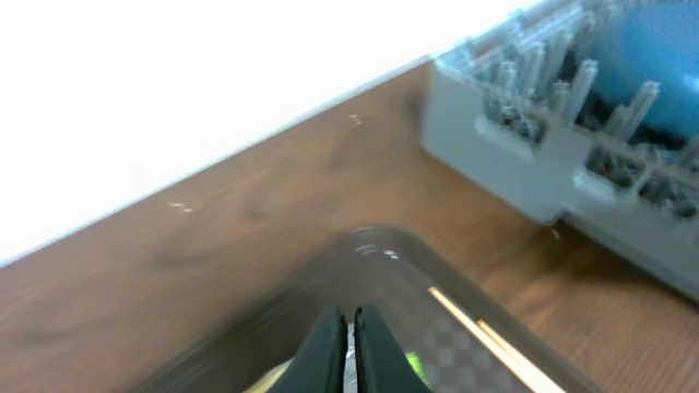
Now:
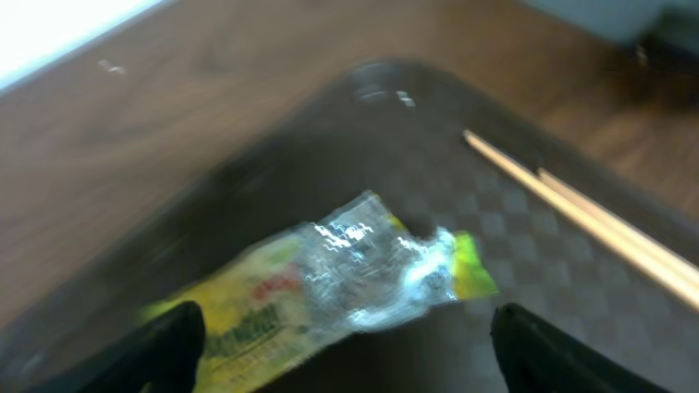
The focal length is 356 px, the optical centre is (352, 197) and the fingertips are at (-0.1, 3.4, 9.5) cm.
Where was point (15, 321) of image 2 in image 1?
out of view
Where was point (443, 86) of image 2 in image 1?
[418, 250]
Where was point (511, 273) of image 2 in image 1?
out of view
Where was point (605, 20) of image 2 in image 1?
[533, 206]
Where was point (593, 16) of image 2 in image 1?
[524, 204]
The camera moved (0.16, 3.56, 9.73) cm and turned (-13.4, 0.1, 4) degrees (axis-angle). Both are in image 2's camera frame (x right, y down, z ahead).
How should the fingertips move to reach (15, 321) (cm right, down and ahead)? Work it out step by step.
Same point in image 1: out of view, so can't triangulate
Depth by eye ≈ 17.1 cm
Right of the camera ≈ -16.4 cm
Down from the camera ≈ 6.1 cm
From the fingertips = (right, down, depth) − fingertips = (-16.4, 6.1, 17.1) − (-0.1, 3.4, 9.5) = (-16.3, 2.7, 7.6) cm
Would closing now pinch that exact spot? no
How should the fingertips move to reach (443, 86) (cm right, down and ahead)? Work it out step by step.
Same point in image 1: (418, 250)
Lens distortion: small
Without the rotation = (418, 250) rotated by (13.4, -0.1, -4) degrees = (418, 162)
Shift in y = 162 − 86 = 76 px
Pixels from centre = 162 − 197 = -35 px
Depth = (focal length × move down − pixels from centre × move ahead) / shift = (356 × 3.56 − (-35) × 9.73) / 76 = (1267.36 − (-340.55)) / 76 = 1607.91 / 76 = 21.2 cm
Right of the camera = (x − centre x) × depth / focal length = (443 − 352) × 21.2 / 356 = 5.4 cm
Down from the camera = (y − centre y) × depth / focal length = (86 − 197) × 21.2 / 356 = -6.6 cm
From the fingertips = (right, down, depth) − fingertips = (5.4, -6.6, 21.2) − (-0.1, 3.4, 9.5) = (5.5, -10.0, 11.7) cm
Would closing now pinch that exact spot? no
